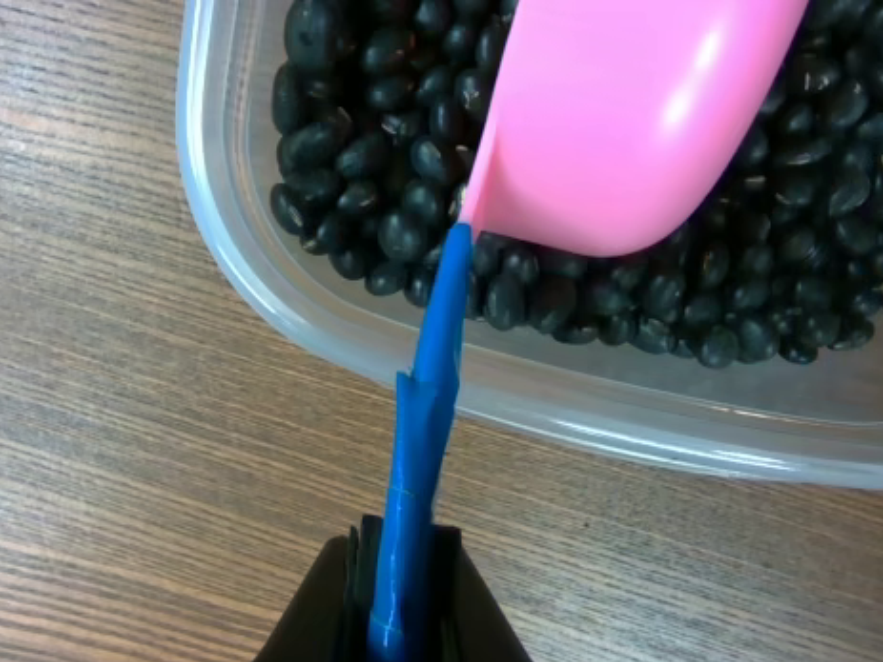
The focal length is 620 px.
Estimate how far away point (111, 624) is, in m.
0.20
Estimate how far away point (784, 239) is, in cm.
13.6
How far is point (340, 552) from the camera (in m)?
0.08
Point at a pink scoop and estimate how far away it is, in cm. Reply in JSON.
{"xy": [636, 79], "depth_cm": 9.8}
